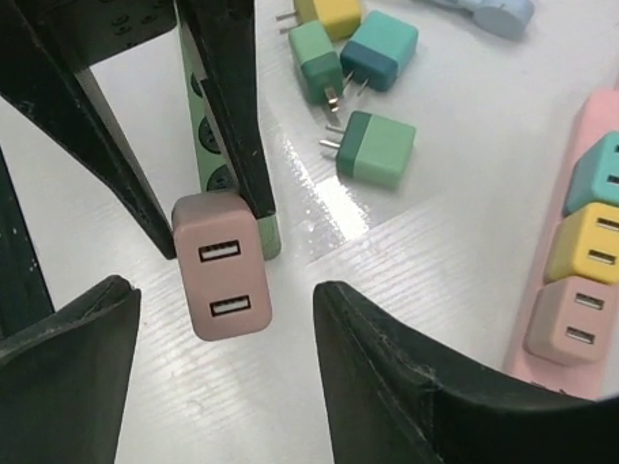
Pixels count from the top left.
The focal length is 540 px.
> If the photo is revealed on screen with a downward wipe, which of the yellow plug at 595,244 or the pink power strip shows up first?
The pink power strip
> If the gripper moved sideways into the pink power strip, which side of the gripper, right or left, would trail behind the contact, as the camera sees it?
Left
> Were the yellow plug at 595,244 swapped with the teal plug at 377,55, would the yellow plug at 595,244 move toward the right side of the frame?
No
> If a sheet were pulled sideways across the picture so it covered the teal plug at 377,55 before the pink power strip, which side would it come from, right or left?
Left
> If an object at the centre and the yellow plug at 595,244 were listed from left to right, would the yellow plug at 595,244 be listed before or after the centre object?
After
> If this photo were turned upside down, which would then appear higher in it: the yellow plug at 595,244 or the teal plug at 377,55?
The yellow plug
